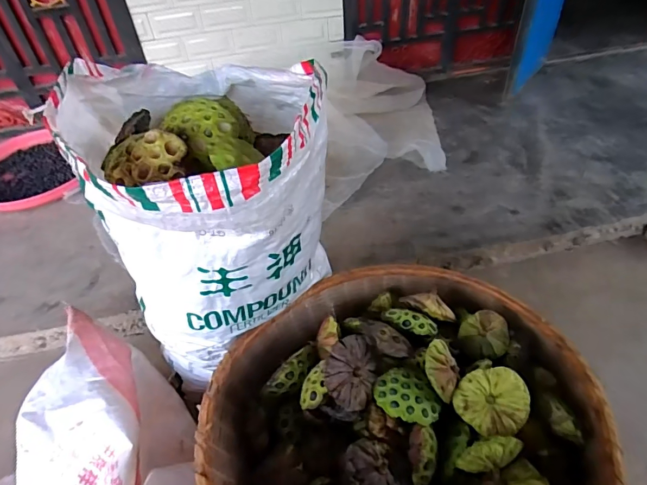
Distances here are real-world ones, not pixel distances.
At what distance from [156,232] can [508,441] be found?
1.885 ft

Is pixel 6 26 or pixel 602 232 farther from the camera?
pixel 6 26

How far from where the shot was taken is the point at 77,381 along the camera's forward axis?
87.0 centimetres

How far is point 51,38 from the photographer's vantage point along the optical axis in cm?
165.3

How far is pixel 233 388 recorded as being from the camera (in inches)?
30.65

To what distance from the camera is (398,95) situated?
1.797 metres

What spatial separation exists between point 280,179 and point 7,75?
6.199 feet

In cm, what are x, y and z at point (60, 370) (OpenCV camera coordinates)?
(-53.5, 26.0, 86.1)

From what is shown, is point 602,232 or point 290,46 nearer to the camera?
point 602,232

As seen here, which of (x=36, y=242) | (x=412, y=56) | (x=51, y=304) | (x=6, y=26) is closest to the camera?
(x=51, y=304)

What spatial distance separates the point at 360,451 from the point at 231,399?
265 mm

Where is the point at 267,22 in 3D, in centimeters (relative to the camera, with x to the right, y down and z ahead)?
(-23.5, -92.0, 177.0)

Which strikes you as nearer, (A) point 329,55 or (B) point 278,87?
(B) point 278,87

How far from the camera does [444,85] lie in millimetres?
1978

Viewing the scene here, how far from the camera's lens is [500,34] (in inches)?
75.76

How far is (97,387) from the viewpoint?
84.7 cm

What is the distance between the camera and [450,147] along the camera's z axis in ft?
5.334

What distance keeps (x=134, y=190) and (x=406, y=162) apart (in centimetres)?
129.2

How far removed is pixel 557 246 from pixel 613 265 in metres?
0.196

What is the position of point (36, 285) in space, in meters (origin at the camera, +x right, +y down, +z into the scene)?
(-0.855, 0.128, 1.259)

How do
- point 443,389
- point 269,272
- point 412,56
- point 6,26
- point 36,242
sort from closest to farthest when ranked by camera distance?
point 269,272 → point 443,389 → point 36,242 → point 6,26 → point 412,56

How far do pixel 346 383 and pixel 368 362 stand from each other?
2.20 inches

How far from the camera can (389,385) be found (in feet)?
2.263
